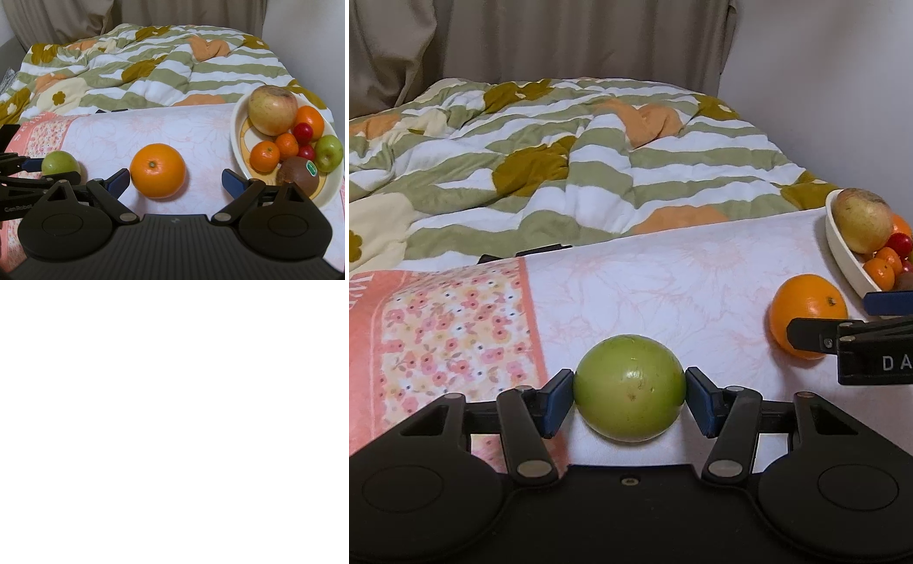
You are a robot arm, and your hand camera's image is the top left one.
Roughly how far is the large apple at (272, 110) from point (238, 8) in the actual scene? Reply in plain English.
A string stretched from the large apple at (272, 110) to point (238, 8) would measure 1.279 m.
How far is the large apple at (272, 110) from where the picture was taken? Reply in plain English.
The estimated depth of the large apple at (272, 110) from the camera is 0.163 m.
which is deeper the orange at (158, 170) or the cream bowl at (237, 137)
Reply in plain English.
Of the orange at (158, 170) and the cream bowl at (237, 137), the more remote from the camera is the cream bowl.
